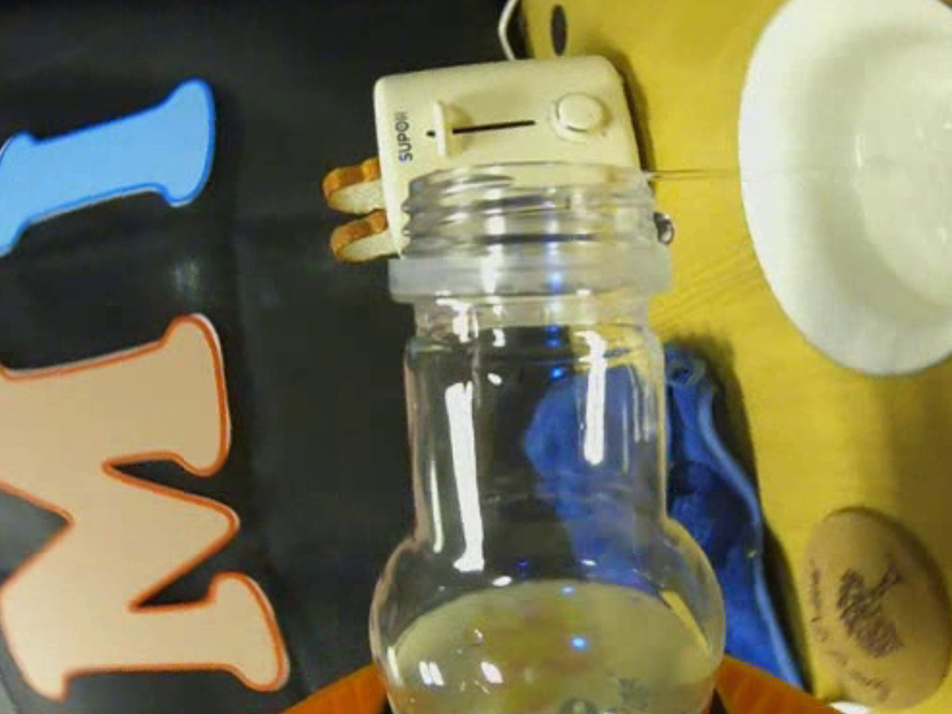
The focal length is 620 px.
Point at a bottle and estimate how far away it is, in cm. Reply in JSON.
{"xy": [550, 618], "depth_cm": 8.2}
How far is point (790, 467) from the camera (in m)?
0.252
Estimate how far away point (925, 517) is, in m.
0.174
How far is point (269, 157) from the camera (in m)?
0.474
